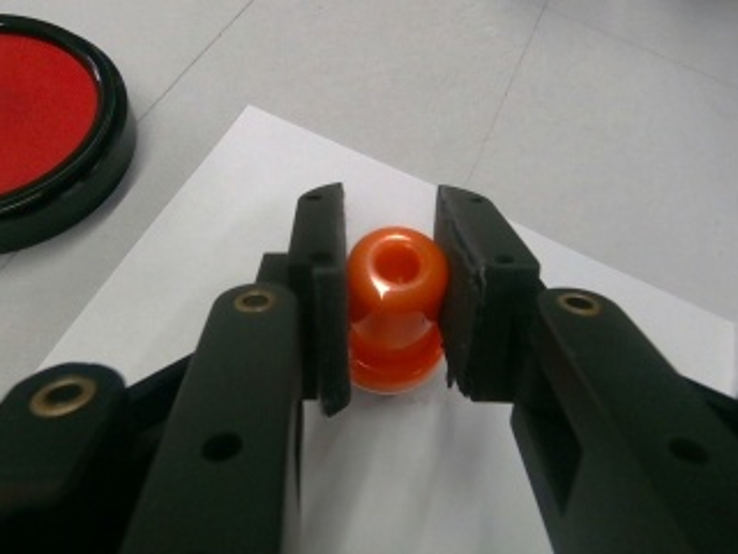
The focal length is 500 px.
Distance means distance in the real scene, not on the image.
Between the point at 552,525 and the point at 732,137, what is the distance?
0.537 feet

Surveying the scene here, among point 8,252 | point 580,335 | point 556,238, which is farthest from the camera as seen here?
point 556,238

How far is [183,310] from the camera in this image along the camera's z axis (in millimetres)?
113

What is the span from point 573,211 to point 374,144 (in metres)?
0.060

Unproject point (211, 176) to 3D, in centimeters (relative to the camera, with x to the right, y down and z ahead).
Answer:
(-4.2, -2.7, 13.2)

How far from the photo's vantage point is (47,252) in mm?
115

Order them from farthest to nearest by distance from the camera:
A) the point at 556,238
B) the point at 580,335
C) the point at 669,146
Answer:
the point at 669,146
the point at 556,238
the point at 580,335

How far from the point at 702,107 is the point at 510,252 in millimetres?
145

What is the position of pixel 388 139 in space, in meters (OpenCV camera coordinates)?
(0.006, -0.040, 0.147)

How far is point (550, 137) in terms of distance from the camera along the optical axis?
15.8cm

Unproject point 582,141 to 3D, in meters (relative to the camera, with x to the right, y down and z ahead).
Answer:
(0.067, -0.043, 0.159)

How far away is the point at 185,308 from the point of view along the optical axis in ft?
0.372

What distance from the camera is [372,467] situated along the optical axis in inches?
4.08

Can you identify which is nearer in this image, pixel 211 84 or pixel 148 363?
pixel 148 363

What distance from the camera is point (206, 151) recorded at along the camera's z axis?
136mm

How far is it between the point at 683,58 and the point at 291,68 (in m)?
0.148

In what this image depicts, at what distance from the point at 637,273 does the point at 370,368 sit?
0.280 ft

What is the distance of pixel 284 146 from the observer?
0.140m

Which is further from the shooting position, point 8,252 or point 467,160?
point 467,160

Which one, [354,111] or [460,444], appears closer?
[460,444]

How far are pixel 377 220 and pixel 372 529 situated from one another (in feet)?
0.242

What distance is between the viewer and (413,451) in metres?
0.106

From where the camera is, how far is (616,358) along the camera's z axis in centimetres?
6.3
